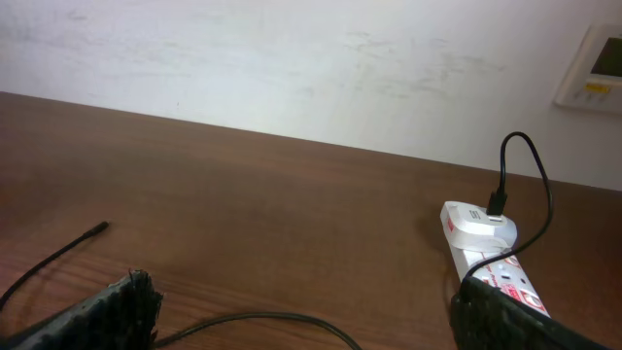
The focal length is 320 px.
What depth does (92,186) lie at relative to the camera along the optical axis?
424 millimetres

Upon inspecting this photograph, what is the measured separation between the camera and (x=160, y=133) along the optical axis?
0.590 meters

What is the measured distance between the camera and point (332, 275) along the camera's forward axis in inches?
13.04

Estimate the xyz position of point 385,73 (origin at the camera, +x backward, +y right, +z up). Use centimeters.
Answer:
(-55.7, 13.6, 17.8)

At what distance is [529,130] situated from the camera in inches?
22.32

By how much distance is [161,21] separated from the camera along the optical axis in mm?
573

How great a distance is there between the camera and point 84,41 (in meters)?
0.612

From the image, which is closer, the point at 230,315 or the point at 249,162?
the point at 230,315

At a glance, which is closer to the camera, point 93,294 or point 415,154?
point 93,294

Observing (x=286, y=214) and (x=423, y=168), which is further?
(x=423, y=168)

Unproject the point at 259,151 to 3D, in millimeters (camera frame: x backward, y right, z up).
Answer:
(-574, -89, 41)

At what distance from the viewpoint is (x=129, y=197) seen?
409mm

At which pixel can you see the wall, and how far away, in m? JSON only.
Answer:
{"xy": [291, 58], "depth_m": 0.570}

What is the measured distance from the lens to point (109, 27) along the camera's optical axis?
59.2cm

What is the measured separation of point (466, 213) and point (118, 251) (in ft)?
1.250

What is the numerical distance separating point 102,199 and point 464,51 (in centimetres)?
58.6

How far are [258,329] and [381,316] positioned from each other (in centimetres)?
11.5

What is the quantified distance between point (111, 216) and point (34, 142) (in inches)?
10.70
